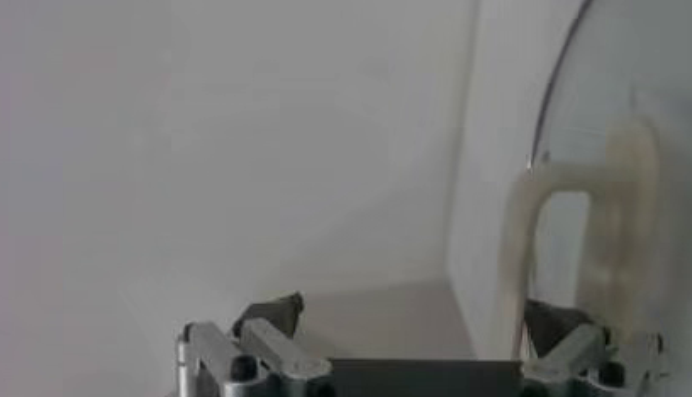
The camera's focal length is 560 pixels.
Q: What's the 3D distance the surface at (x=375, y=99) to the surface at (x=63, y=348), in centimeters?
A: I'd say 41cm.
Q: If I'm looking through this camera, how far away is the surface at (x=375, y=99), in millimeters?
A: The camera is 488mm from the surface at (x=375, y=99).
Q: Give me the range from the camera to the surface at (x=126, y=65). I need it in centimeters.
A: The depth is 47cm.
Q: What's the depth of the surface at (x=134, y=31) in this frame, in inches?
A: It's about 18in away.
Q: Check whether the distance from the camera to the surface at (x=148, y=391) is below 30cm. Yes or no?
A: No.
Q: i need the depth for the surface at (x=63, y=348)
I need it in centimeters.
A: About 60cm from the camera.
